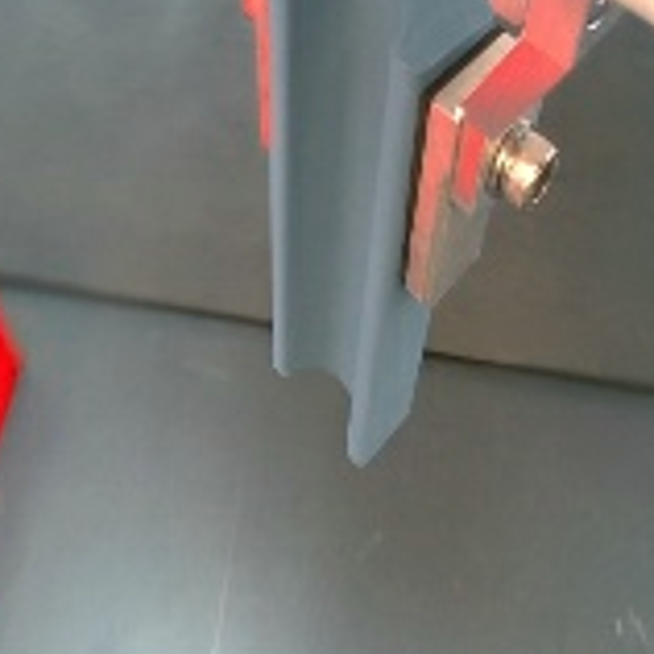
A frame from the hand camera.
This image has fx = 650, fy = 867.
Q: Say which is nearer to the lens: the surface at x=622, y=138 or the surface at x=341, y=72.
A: surface at x=341, y=72
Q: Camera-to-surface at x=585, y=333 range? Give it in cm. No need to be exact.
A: 38
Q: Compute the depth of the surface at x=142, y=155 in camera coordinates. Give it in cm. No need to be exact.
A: 38
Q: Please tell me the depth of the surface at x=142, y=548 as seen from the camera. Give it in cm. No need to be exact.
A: 34
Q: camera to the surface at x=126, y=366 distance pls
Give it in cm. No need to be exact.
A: 39
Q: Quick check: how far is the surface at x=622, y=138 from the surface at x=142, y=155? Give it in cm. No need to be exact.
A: 27
